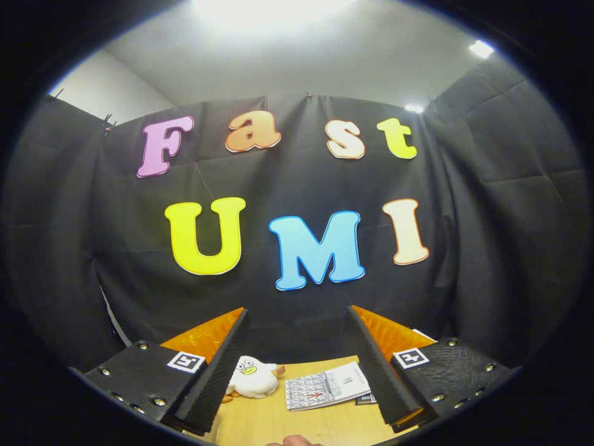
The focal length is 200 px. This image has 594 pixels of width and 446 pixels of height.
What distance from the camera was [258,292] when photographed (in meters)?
0.705

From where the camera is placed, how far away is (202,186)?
0.723 m

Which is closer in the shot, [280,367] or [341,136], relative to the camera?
[280,367]

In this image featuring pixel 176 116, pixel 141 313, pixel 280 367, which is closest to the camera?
pixel 280 367

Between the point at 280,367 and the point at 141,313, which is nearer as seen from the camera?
the point at 280,367

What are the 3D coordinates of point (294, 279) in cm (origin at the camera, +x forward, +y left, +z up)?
(70.3, 0.8, -23.3)

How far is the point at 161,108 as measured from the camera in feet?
4.765

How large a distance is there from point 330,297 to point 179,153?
0.918 m

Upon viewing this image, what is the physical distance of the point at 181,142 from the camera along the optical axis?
2.379 feet

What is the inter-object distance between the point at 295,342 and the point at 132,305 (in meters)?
0.783

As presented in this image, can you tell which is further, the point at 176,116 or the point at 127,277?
the point at 176,116

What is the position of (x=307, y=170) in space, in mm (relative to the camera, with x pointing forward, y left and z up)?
(745, -39, 230)

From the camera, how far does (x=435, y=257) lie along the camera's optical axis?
28.02 inches

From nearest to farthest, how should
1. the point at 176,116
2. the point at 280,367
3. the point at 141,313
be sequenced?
the point at 280,367 → the point at 141,313 → the point at 176,116

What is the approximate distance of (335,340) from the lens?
686mm

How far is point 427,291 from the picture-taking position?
27.43 inches

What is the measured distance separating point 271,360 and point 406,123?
1.443m

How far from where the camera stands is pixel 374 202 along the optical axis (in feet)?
2.452

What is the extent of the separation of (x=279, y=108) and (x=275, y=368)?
1.144 meters

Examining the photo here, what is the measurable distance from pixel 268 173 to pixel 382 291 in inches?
26.74

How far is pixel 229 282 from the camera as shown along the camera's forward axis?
27.67 inches

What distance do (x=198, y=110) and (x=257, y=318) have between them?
108.2 cm

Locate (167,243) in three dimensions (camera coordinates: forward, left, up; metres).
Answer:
(0.694, 0.520, -0.090)
